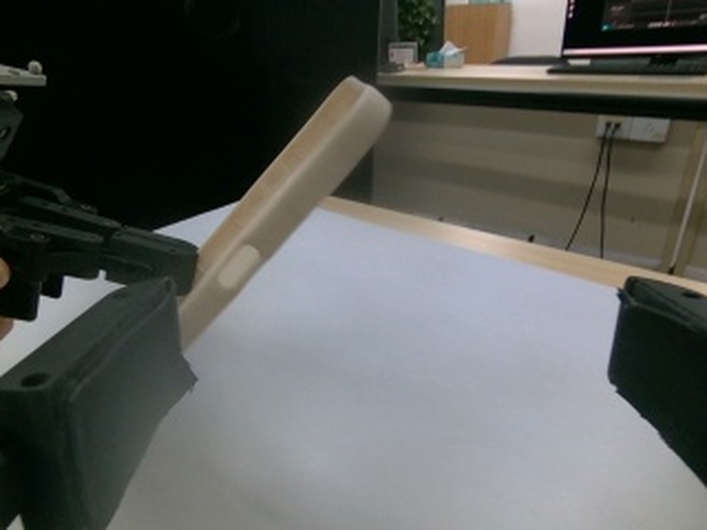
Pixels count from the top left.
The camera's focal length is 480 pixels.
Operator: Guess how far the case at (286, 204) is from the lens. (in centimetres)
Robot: The case at (286, 204) sits about 15.0 centimetres away.
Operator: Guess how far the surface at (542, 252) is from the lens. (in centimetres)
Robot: The surface at (542, 252) sits about 52.5 centimetres away.
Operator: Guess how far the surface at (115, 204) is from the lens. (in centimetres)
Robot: The surface at (115, 204) sits about 138.3 centimetres away.
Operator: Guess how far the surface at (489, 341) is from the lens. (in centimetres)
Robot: The surface at (489, 341) sits about 35.4 centimetres away.
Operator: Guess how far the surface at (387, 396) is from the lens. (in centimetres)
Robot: The surface at (387, 396) sits about 30.6 centimetres away.
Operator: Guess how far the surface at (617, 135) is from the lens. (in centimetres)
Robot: The surface at (617, 135) sits about 131.7 centimetres away.
